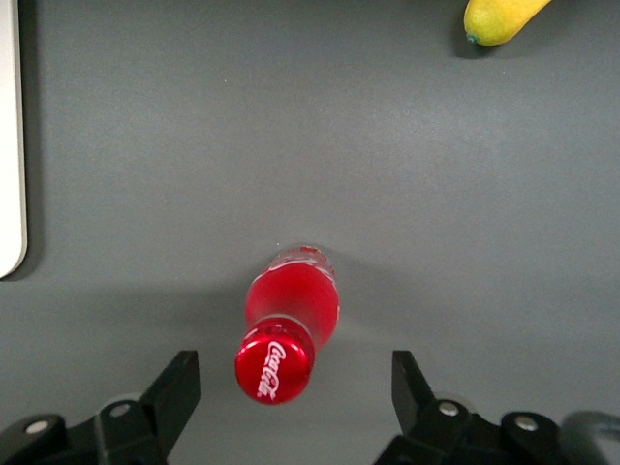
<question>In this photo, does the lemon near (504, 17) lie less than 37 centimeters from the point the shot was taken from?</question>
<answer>Yes.</answer>
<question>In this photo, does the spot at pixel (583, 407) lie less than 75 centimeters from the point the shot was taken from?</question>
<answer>Yes.</answer>
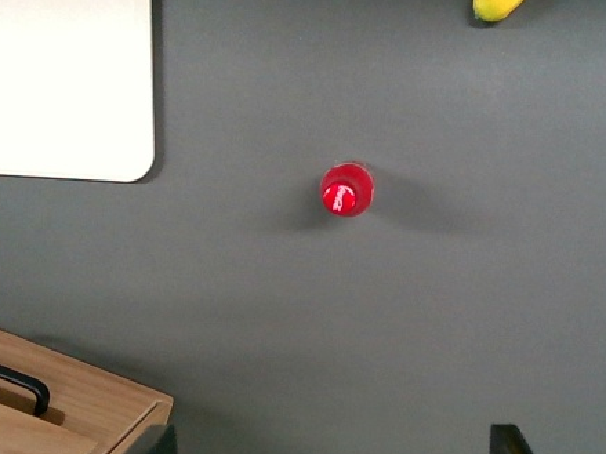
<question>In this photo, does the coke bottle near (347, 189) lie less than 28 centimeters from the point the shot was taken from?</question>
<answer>No.</answer>
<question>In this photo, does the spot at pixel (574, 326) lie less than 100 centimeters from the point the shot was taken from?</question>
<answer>Yes.</answer>
